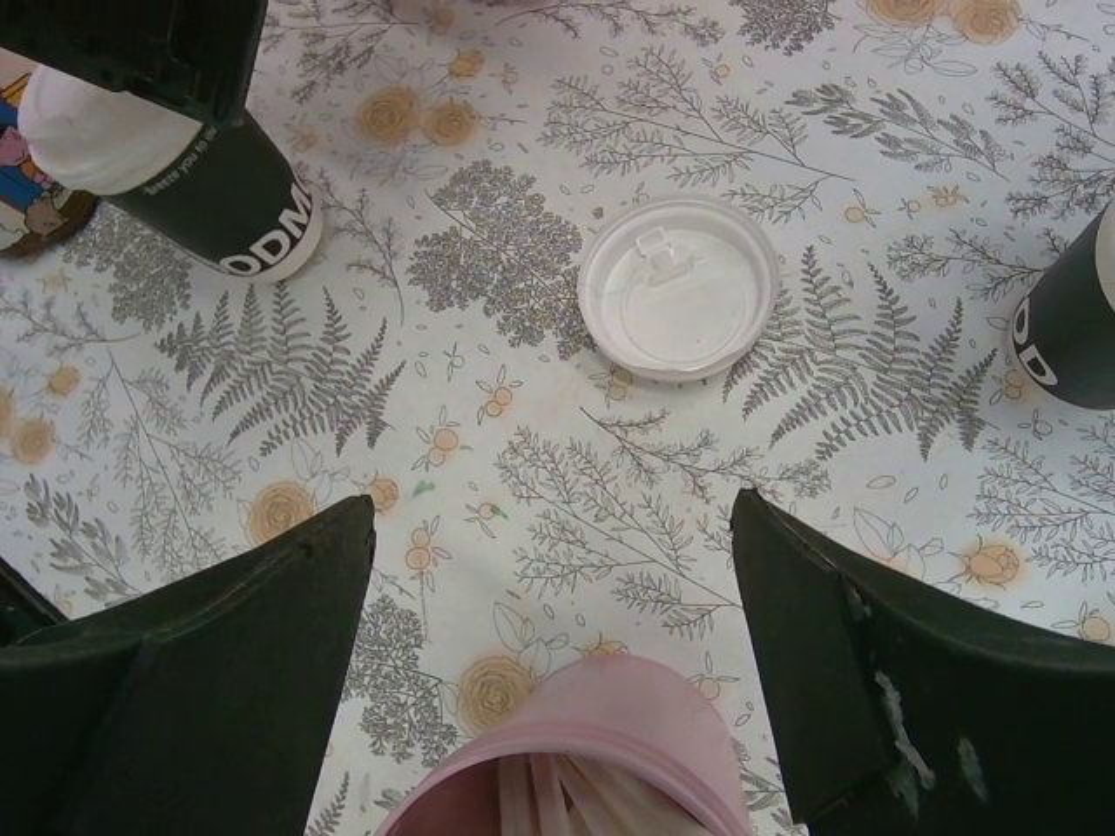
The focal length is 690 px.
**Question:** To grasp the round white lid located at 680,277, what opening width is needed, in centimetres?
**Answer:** 9.3cm

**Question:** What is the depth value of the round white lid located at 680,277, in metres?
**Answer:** 0.331m

